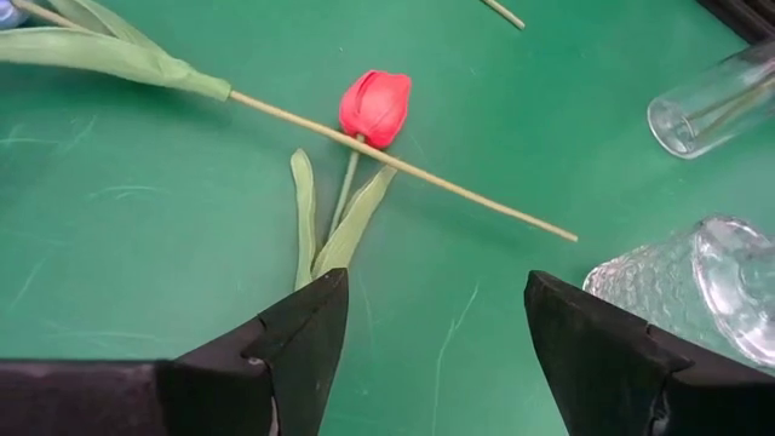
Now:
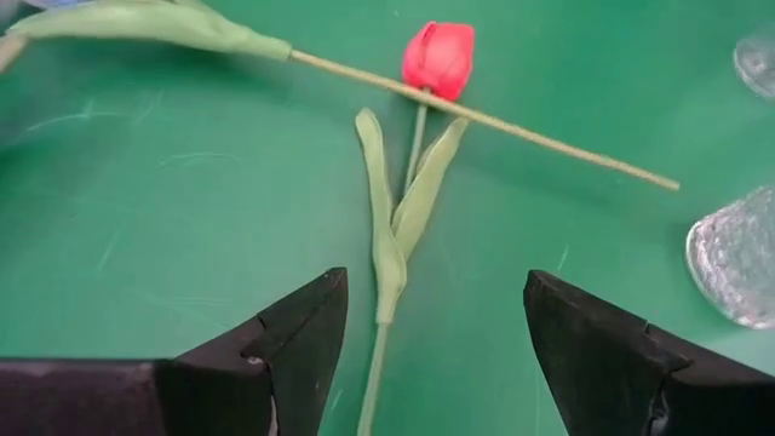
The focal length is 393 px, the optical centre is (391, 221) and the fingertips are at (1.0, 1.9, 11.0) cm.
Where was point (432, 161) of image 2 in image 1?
[360, 206]
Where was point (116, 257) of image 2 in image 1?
[36, 289]
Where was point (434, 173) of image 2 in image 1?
[360, 218]
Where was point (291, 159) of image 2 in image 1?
[221, 196]
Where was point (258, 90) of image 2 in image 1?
[191, 122]
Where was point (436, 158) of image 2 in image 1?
[363, 202]
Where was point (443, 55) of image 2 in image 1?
[378, 105]
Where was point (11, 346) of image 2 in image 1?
out of view
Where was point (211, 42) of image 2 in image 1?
[149, 77]
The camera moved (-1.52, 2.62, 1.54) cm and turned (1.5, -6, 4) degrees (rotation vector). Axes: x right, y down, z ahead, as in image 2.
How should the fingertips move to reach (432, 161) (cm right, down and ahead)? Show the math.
In image 1: (360, 206)
Lens distortion: small
With the camera's turn undone = (360, 206) rotated by (-1.5, 6, -4) degrees = (401, 217)
Parallax in y = 217 − 161 = 56 px
Pixels from centre = 217 − 221 = -4 px
Depth = (focal length × move down − pixels from centre × move ahead) ÷ parallax = (393 × 2.62 − (-4) × 1.54) ÷ 56 = (1029.66 − (-6.16)) ÷ 56 = 1035.82 ÷ 56 = 18.5 cm
Right of the camera = (x − centre x) × depth ÷ focal length = (432 − 391) × 18.5 ÷ 393 = 1.9 cm
Down from the camera = (y − centre y) × depth ÷ focal length = (161 − 221) × 18.5 ÷ 393 = -2.8 cm
Offset = (right, down, depth) − fingertips = (1.9, -2.8, 18.5) − (1.0, 1.9, 11.0) = (0.9, -4.7, 7.5) cm
Is that point where the fingertips would close? no
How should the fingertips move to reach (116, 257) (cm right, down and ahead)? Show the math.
In image 1: (36, 289)
Lens distortion: small
With the camera's turn undone = (36, 289) rotated by (-1.5, 6, -4) degrees = (108, 315)
Parallax in y = 315 − 257 = 58 px
Pixels from centre = 315 − 221 = 94 px
Depth = (focal length × move down − pixels from centre × move ahead) ÷ parallax = (393 × 2.62 − 94 × 1.54) ÷ 58 = (1029.66 − 144.76) ÷ 58 = 884.9 ÷ 58 = 15.3 cm
Right of the camera = (x − centre x) × depth ÷ focal length = (116 − 391) × 15.3 ÷ 393 = -10.7 cm
Down from the camera = (y − centre y) × depth ÷ focal length = (257 − 221) × 15.3 ÷ 393 = 1.4 cm
Offset = (right, down, depth) − fingertips = (-10.7, 1.4, 15.3) − (1.0, 1.9, 11.0) = (-11.7, -0.5, 4.3) cm
Is that point where the fingertips would close? no
